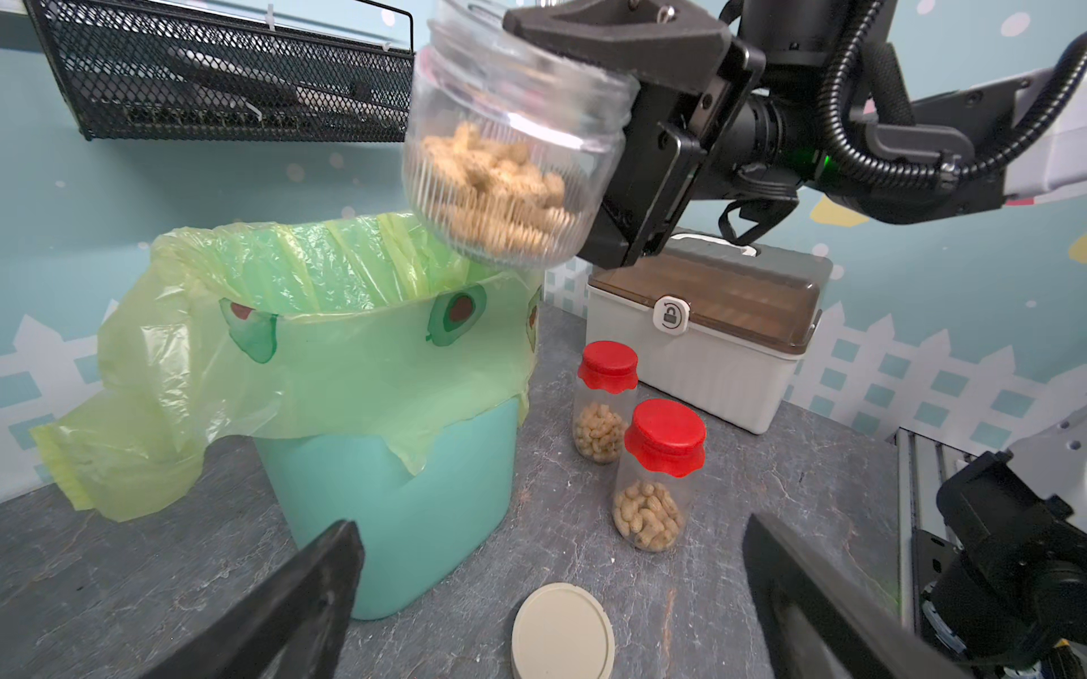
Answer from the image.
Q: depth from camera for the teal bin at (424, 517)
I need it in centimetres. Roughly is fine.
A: 28 centimetres or so.
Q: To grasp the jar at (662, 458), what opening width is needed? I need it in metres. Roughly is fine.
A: Looks like 0.07 metres.
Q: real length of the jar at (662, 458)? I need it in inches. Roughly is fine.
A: close to 5 inches
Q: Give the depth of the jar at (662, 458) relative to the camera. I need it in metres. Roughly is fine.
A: Roughly 0.33 metres from the viewpoint.
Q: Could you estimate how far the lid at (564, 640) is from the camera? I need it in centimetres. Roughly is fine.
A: I'd estimate 29 centimetres.
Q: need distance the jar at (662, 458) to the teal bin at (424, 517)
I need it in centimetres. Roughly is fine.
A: 20 centimetres or so.
